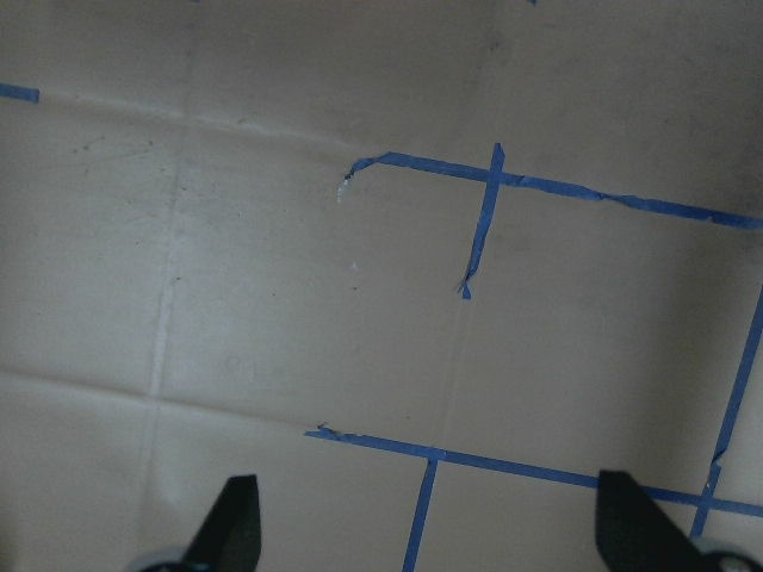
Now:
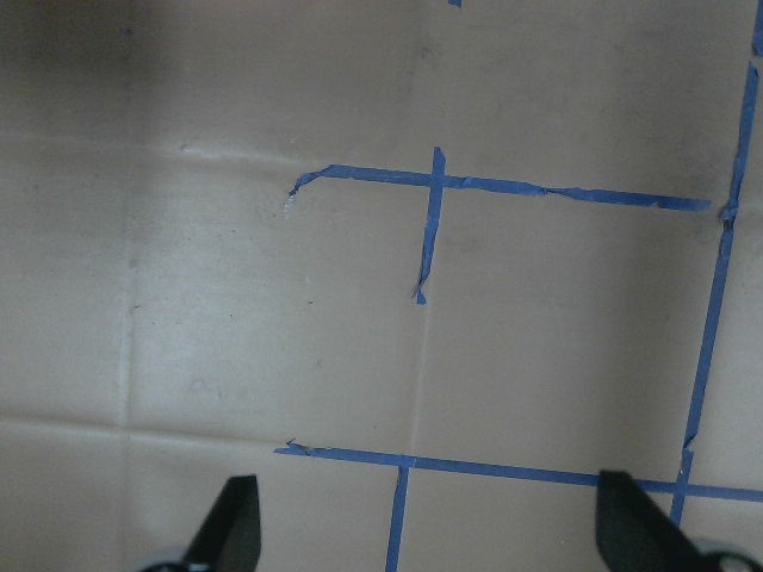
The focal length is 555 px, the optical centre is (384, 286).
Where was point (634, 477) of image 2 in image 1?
[660, 487]
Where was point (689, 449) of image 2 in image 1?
[717, 464]
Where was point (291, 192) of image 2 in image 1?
[346, 176]
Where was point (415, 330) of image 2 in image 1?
[457, 325]
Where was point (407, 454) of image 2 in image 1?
[437, 447]
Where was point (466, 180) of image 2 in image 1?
[524, 179]
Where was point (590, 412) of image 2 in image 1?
[623, 421]
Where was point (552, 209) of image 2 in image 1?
[606, 215]
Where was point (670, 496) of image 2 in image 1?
[694, 508]
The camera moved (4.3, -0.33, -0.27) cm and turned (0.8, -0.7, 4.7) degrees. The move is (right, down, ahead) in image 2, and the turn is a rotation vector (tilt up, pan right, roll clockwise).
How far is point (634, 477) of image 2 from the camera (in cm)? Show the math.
Match in image 1: (660, 487)
Lens distortion: small
Corrected for the turn = (660, 487) rotated by (-0.8, 0.7, -4.7) degrees = (686, 473)
Parallax in x = 686 - 634 = 52 px
Pixels from centre = 686 - 384 = 302 px
Depth = (focal length × move right - pixels from centre × move ahead) / parallax = (555 × 4.3 - 302 × (-0.27)) / 52 = (2386.5 - (-81.54)) / 52 = 2468.04 / 52 = 47.5 cm
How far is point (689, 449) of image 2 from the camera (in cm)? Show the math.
Match in image 1: (717, 464)
Lens distortion: small
Corrected for the turn = (717, 464) rotated by (-0.8, 0.7, -4.7) degrees = (742, 445)
Parallax in x = 742 - 689 = 53 px
Pixels from centre = 742 - 384 = 358 px
Depth = (focal length × move right - pixels from centre × move ahead) / parallax = (555 × 4.3 - 358 × (-0.27)) / 53 = (2386.5 - (-96.66)) / 53 = 2483.16 / 53 = 46.9 cm
